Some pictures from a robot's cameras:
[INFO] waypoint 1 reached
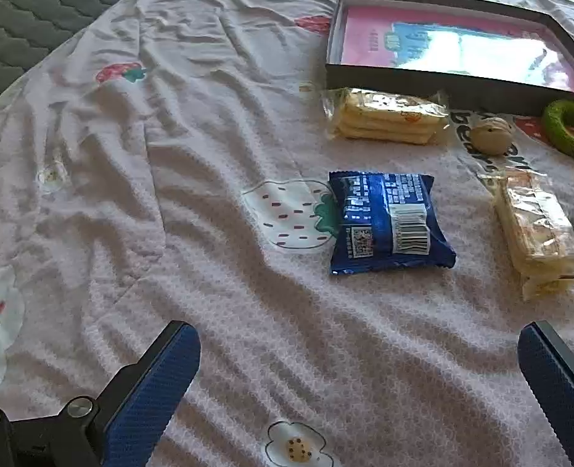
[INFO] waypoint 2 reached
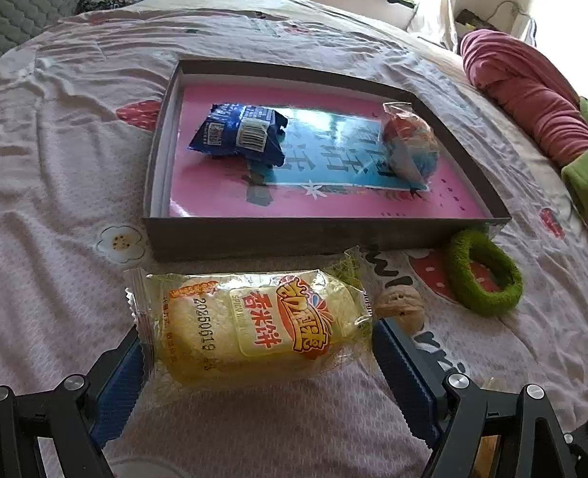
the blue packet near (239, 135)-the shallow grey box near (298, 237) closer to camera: The shallow grey box
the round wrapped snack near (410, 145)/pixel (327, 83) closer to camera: The round wrapped snack near (410, 145)
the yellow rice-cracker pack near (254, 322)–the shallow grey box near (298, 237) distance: 0.08 metres
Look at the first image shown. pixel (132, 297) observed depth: 0.21 metres
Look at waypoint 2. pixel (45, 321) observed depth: 0.11 metres
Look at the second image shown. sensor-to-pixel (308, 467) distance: 0.11 metres
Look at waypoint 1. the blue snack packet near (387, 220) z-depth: 0.21 metres
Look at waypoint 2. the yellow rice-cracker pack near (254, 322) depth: 0.10 metres
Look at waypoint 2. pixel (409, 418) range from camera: 0.08 metres
